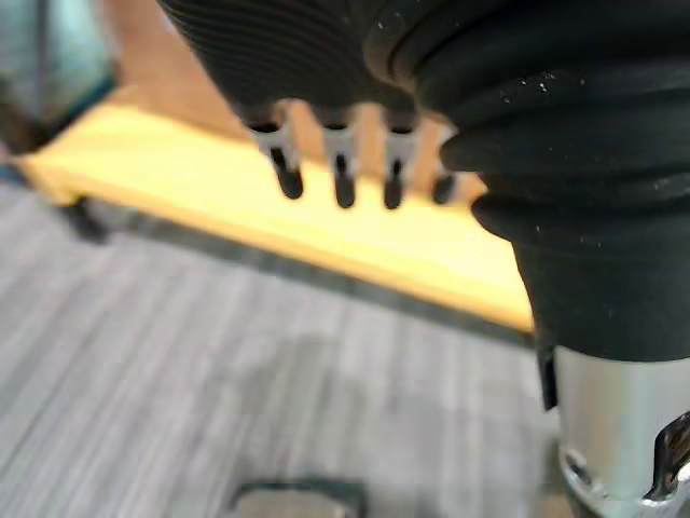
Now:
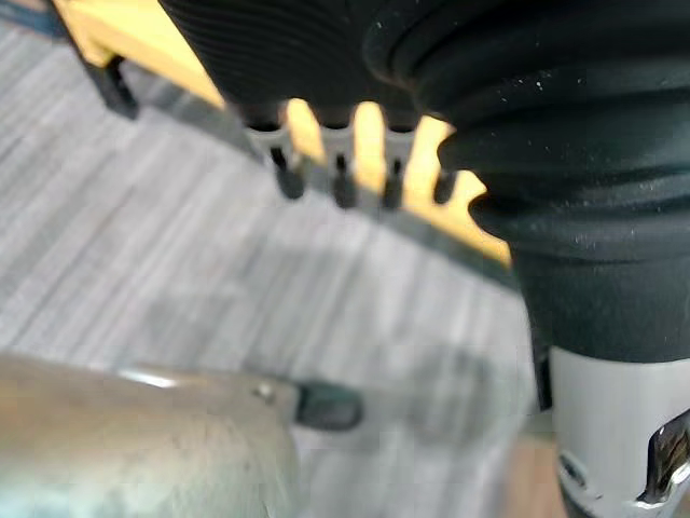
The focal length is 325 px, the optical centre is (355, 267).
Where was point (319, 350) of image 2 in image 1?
[312, 442]
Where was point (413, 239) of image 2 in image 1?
[388, 306]
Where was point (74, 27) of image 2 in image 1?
[43, 177]
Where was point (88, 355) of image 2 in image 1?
[70, 493]
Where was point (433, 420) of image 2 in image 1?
[445, 497]
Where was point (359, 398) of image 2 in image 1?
[362, 489]
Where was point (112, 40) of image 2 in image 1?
[78, 184]
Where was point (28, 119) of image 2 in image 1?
[3, 260]
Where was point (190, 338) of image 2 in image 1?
[174, 456]
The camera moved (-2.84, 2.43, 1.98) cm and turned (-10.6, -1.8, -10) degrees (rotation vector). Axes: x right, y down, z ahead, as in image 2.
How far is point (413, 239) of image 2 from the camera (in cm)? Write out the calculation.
Same point in image 1: (388, 306)
Lens distortion: small
With the camera's turn undone = (388, 306) rotated by (10.6, 1.8, 10) degrees = (396, 252)
Parallax in x = 396 - 413 = -17 px
Pixels from centre = 396 - 355 = 41 px
Depth = (focal length × move right - pixels from centre × move ahead) / parallax = (325 × (-2.84) - 41 × 1.98) / (-17) = (-923 - 81.18) / (-17) = -1004.18 / (-17) = 59.1 cm
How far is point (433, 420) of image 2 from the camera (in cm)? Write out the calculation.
Same point in image 1: (445, 497)
Lens distortion: small
With the camera's turn undone = (445, 497) rotated by (10.6, 1.8, 10) degrees = (413, 429)
Parallax in x = 413 - 433 = -20 px
Pixels from centre = 413 - 355 = 58 px
Depth = (focal length × move right - pixels from centre × move ahead) / parallax = (325 × (-2.84) - 58 × 1.98) / (-20) = (-923 - 114.84) / (-20) = -1037.84 / (-20) = 51.9 cm
